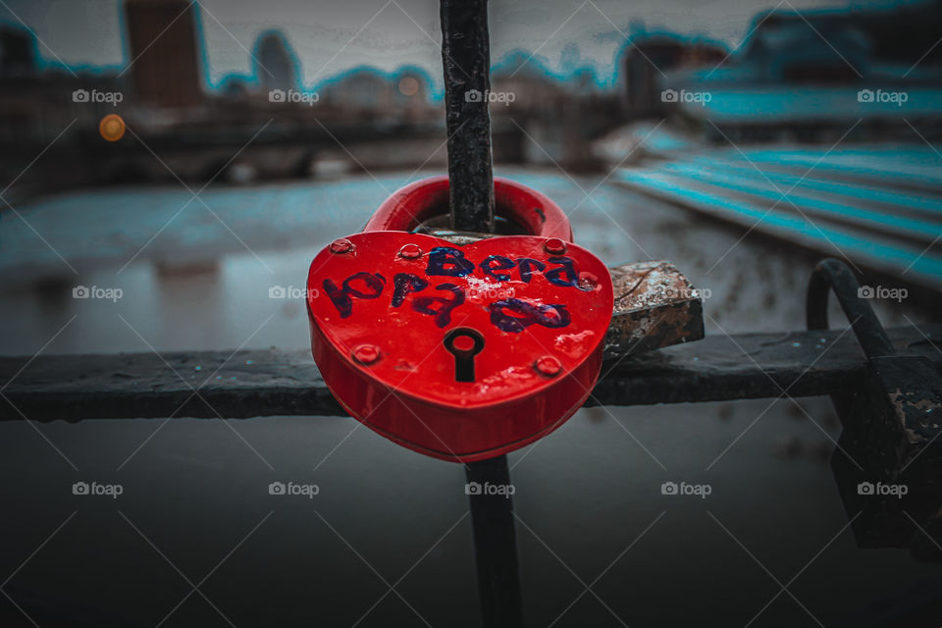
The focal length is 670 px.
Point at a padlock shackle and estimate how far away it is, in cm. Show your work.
Location: (438, 204)
Edge pixels: (381, 206), (565, 214)
Size in pixels = sqrt((565 - 381)**2 + (214 - 206)**2) = 184 px
True size ~ 4.7 cm
Distance from the camera = focal length * true size / size in pixels = 670 * 4.7 / 184 = 17.1 cm
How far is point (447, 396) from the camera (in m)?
0.117
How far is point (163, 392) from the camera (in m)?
0.163
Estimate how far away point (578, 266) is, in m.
0.143
